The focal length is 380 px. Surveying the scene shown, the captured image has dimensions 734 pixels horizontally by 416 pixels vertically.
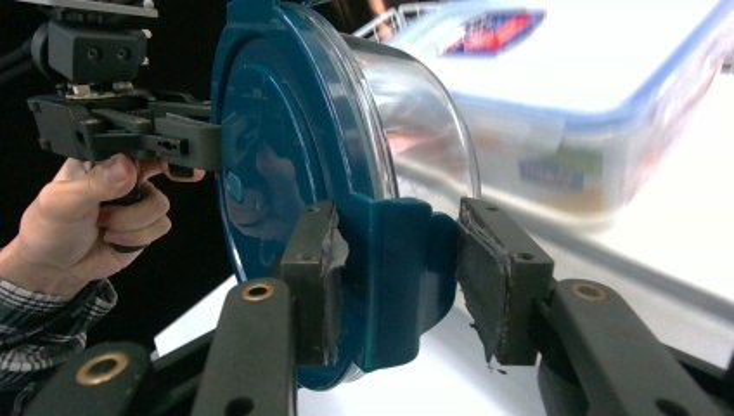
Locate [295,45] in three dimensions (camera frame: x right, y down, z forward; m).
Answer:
(-0.021, -0.047, 0.108)

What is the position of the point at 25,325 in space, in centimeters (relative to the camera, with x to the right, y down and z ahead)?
(-25.4, 8.7, 27.8)

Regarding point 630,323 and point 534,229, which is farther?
point 534,229

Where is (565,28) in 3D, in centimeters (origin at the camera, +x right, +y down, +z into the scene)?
(10.8, -9.7, 20.2)

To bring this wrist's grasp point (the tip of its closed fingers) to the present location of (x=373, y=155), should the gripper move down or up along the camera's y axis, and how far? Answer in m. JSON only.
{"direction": "up", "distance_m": 0.020}

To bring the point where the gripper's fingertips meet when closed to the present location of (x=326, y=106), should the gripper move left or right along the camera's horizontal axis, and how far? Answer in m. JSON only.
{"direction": "left", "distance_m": 0.019}

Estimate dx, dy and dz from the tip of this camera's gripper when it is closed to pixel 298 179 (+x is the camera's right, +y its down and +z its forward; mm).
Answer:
(-31, -16, 12)

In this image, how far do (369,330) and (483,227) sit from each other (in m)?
0.04

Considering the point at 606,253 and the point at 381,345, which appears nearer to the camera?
the point at 381,345

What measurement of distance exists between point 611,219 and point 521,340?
0.14 metres

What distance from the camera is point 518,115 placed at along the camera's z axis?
0.561 ft

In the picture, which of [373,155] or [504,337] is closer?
[504,337]

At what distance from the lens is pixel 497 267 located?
76 mm

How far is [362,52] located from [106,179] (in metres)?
0.17

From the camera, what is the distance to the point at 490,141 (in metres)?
0.19

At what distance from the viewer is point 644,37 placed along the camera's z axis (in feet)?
0.55

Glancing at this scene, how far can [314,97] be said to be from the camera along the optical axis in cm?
10.3

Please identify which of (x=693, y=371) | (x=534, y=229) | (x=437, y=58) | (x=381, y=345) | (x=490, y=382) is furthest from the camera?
(x=490, y=382)

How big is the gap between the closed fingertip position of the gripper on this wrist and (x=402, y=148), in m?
0.03

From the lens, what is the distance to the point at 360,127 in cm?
9.8

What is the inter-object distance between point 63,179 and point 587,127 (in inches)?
11.85

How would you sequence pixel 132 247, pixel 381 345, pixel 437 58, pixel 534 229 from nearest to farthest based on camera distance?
pixel 381 345 → pixel 534 229 → pixel 437 58 → pixel 132 247

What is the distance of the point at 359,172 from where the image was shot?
9.5 centimetres

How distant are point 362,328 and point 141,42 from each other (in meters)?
0.25

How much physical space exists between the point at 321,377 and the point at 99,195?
17.5cm

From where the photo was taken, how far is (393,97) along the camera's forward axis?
5.37 inches

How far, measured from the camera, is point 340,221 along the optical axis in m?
0.10
